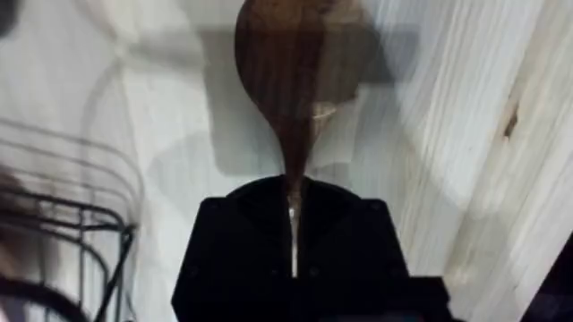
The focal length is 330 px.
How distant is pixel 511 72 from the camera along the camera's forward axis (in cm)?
18.8

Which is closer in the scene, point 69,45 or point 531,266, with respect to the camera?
point 69,45

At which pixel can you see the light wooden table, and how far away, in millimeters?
(466, 134), 207 millimeters

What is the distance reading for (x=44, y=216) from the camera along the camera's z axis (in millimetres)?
235

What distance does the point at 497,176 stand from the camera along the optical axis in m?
0.222

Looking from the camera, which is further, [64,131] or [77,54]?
[64,131]

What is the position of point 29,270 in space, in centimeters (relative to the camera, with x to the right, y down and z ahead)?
(-20.8, 9.1, 26.2)

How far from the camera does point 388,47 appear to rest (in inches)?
7.19

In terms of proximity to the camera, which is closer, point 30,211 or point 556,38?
point 556,38

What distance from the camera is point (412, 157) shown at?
0.707 feet

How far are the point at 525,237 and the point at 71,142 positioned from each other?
1.076ft

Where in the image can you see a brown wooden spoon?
(300, 62)

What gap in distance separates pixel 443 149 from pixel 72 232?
27.1 centimetres

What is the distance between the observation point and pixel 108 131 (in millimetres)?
207

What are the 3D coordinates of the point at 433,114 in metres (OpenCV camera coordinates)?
(0.088, -0.026, 0.201)

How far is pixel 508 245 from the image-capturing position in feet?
0.823

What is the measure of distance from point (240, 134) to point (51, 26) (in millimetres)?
117

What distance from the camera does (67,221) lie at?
0.238 meters

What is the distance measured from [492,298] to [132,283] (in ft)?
0.997
